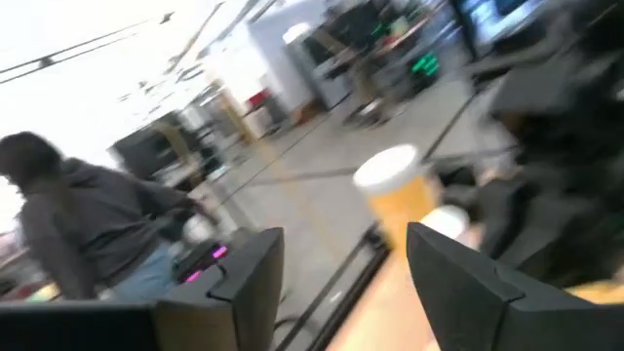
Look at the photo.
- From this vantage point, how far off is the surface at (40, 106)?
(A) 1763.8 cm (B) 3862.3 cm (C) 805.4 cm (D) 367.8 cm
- (D) 367.8 cm
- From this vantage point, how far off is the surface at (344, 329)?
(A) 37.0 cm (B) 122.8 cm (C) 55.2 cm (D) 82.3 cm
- (C) 55.2 cm
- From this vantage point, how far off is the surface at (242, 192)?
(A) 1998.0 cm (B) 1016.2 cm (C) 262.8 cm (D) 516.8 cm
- (D) 516.8 cm
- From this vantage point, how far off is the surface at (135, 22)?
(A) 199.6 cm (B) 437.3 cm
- (B) 437.3 cm
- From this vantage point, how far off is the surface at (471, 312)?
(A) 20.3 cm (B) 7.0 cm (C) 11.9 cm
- (B) 7.0 cm
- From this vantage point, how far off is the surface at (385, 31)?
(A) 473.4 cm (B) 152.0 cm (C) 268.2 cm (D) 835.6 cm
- (A) 473.4 cm
